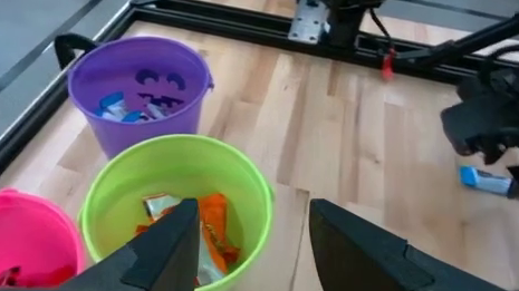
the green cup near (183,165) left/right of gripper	Left.
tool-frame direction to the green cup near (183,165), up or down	Down.
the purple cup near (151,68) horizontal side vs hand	Left.
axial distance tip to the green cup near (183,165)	22.9 cm.
